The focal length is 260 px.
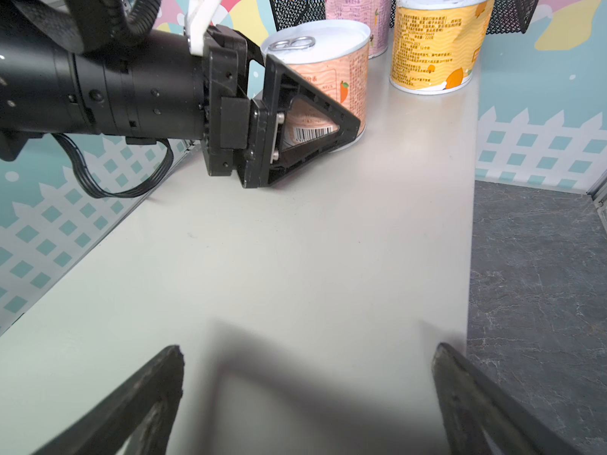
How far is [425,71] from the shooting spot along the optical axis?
213 mm

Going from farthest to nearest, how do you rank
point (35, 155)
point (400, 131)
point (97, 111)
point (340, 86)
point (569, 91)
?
point (35, 155) > point (569, 91) > point (400, 131) > point (340, 86) > point (97, 111)

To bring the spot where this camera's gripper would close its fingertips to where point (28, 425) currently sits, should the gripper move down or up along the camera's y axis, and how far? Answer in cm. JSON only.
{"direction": "down", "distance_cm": 2.9}

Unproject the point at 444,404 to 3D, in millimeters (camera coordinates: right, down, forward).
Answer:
(49, 58, 90)

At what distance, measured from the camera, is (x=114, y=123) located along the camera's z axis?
0.137m

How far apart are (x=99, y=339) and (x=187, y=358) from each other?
0.159ft

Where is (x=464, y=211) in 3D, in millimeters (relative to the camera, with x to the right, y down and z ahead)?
(92, -9, 143)

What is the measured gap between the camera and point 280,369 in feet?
0.354

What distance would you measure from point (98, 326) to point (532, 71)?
2.365ft

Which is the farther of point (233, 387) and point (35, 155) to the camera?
point (35, 155)

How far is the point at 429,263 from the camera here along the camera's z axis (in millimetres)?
127

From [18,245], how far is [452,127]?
0.873 meters

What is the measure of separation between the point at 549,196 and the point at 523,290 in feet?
0.870

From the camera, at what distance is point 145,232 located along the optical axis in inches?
6.58

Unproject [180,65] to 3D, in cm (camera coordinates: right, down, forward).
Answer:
(-6.6, -8.1, 13.4)

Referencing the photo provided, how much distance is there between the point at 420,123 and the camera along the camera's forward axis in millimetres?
200

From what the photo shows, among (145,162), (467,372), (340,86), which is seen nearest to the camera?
(467,372)

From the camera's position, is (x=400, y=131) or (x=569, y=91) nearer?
(x=400, y=131)

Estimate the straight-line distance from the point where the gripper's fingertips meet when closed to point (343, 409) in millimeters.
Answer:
22

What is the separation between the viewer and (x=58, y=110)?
0.405ft

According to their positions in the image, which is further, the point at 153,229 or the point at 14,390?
the point at 153,229

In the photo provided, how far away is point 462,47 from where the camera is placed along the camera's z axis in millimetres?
198

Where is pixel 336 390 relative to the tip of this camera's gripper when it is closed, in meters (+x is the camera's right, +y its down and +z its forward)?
(0.012, 0.012, 0.004)

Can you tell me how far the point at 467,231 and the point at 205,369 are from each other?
143 mm

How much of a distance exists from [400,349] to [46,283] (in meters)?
0.885

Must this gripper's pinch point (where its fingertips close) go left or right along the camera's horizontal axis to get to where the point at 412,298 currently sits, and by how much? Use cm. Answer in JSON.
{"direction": "right", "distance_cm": 5.0}

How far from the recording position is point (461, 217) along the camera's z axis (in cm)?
14.1
